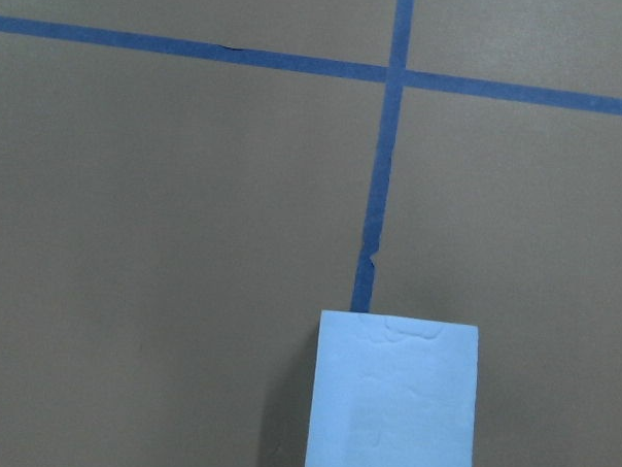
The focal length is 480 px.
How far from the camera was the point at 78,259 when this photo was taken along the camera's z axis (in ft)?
0.831

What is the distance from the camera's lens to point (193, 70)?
27.0 centimetres

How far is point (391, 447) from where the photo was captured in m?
0.177

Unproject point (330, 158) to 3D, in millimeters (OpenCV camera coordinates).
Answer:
(10, -41, 257)

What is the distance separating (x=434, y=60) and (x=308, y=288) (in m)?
0.144

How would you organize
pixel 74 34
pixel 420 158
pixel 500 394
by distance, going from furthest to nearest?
1. pixel 74 34
2. pixel 420 158
3. pixel 500 394

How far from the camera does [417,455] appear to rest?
0.578 feet

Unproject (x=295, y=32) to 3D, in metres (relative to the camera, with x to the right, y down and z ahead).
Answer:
(-0.009, -0.115, 0.272)

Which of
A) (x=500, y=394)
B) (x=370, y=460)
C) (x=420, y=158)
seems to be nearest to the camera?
(x=370, y=460)

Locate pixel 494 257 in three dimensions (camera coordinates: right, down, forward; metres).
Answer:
(0.095, 0.012, 0.244)

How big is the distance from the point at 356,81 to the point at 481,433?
0.632ft

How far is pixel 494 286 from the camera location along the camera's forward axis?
9.50 inches

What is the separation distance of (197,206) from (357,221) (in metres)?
0.086

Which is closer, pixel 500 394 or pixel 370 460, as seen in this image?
pixel 370 460

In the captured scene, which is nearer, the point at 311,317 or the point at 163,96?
the point at 311,317

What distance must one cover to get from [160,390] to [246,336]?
5.0 cm

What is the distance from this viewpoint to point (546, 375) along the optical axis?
0.232 m

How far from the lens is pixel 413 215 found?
0.250 m

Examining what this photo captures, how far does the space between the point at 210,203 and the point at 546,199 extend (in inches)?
6.98

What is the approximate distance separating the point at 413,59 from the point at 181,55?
131mm

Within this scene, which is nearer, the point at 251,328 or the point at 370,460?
the point at 370,460

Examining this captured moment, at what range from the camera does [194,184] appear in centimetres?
25.8

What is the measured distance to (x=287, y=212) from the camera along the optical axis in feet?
0.830
